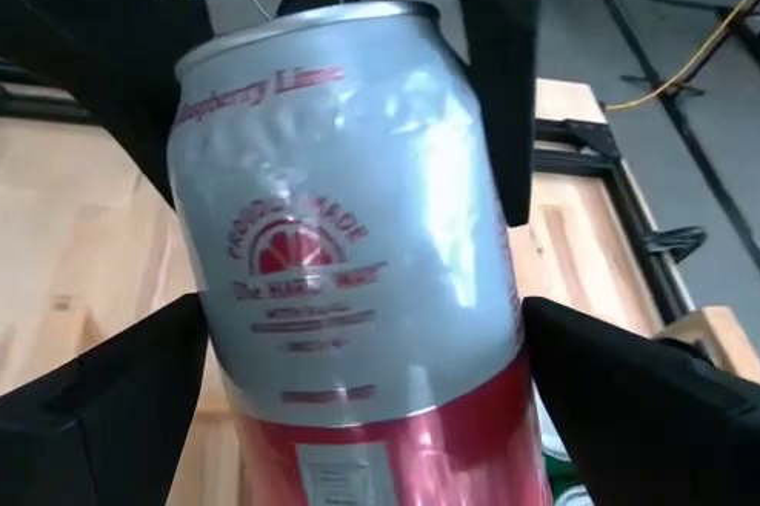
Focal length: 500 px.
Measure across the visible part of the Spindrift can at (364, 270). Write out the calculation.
Physical size ≈ 5.5 cm
Edge pixels: (205, 306), (504, 240)
Size in pixels = √((504 − 205)² + (306 − 240)²) = 306 px
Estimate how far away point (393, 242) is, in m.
0.078
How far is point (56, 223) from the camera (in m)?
0.458
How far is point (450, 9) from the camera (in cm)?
242.4
